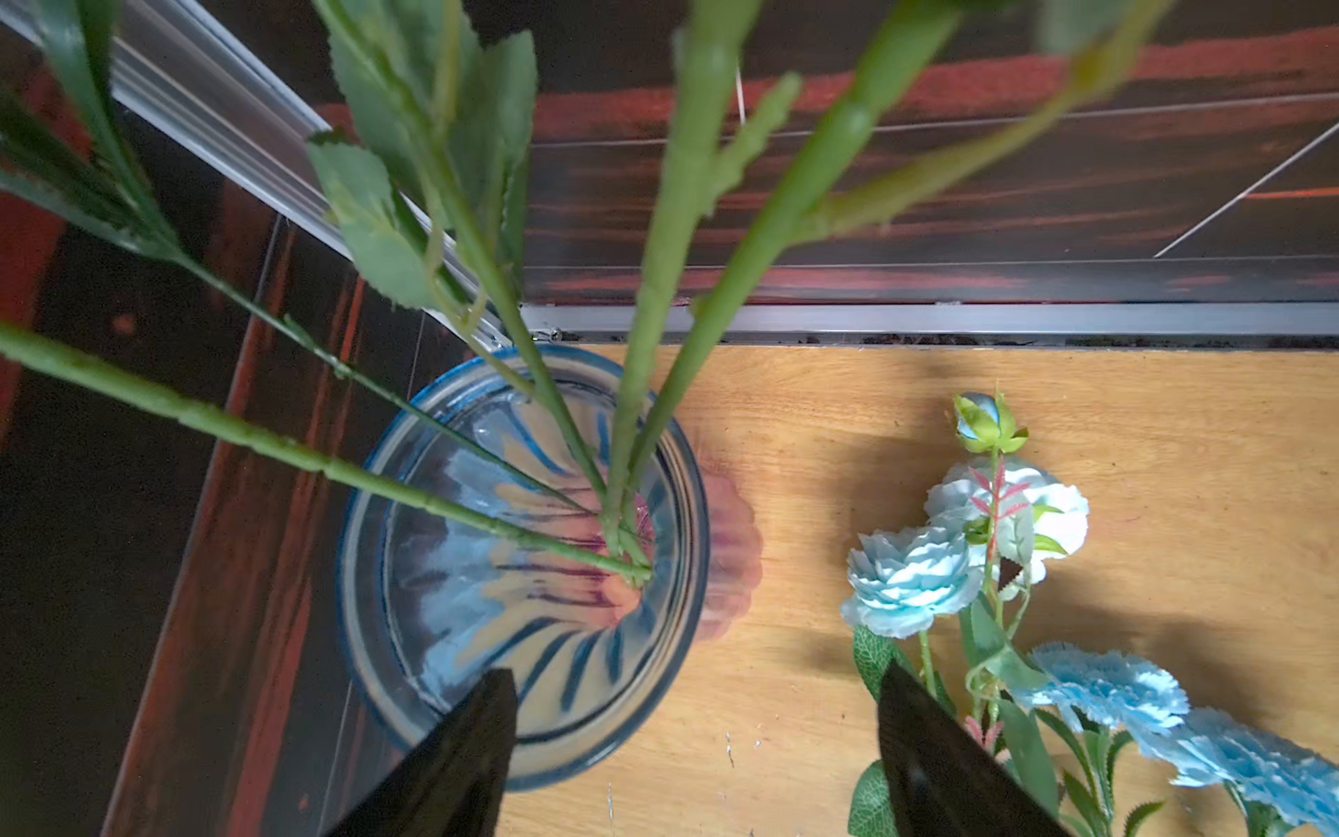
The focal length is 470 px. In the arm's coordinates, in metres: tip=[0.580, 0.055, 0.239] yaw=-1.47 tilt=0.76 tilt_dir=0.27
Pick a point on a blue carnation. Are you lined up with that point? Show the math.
Blue carnation: pixel (1113, 687)
Spot straight below the gripper: (740, 605)
Gap right in the image ~ 0.182 m
Gap up in the image ~ -0.031 m
Image right, in the arm's axes = (cos(yaw), sin(yaw)) = (cos(-1.47), sin(-1.47)) = (0.101, -0.995)
Image up, in the arm's axes = (-sin(yaw), cos(yaw)) = (0.995, 0.101)
Move = gap right * image right + gap up * image up = 0.182 * (0.101, -0.995) + (-0.031) * (0.995, 0.101) = (-0.012, -0.184) m
Target = tip + move = (0.580, 0.055) + (-0.012, -0.184) = (0.568, -0.129) m
Distance to move = sqrt((-0.012)**2 + (-0.184)**2) = 0.184 m
Lined up (within 0.02 m)? 0.184 >= 0.02, so no
